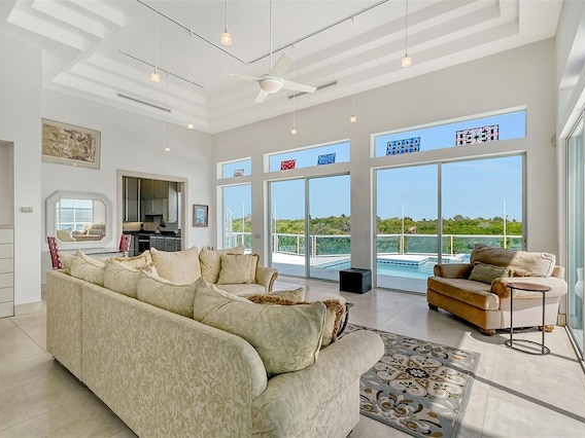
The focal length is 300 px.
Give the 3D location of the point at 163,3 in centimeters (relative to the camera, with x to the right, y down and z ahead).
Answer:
(-172, -287, 397)

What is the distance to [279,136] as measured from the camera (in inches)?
274

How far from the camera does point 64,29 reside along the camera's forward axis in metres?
4.17

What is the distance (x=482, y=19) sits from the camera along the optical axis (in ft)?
13.5

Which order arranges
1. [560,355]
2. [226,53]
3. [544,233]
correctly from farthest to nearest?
[226,53] → [544,233] → [560,355]

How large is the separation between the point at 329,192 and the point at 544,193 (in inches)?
139

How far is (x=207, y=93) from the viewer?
6.97m

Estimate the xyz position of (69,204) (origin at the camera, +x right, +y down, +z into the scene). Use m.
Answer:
(-4.29, -0.29, 5.69)

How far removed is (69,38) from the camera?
4.24 m

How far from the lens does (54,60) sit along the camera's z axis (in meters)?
4.64

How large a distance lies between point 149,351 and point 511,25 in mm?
5565

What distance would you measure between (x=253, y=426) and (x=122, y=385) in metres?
1.22

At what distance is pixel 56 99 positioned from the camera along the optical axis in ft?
18.1

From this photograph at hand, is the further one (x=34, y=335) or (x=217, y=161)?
(x=217, y=161)

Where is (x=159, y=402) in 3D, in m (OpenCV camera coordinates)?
(-0.70, 0.97, 1.57)

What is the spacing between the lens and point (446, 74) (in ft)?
16.2

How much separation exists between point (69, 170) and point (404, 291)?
6.66m

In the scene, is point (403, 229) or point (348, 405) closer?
point (348, 405)

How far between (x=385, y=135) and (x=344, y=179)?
3.79 ft

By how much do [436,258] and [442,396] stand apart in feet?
11.0

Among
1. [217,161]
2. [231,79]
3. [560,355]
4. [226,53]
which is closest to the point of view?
[560,355]

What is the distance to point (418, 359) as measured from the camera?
284cm

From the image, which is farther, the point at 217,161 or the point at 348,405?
the point at 217,161
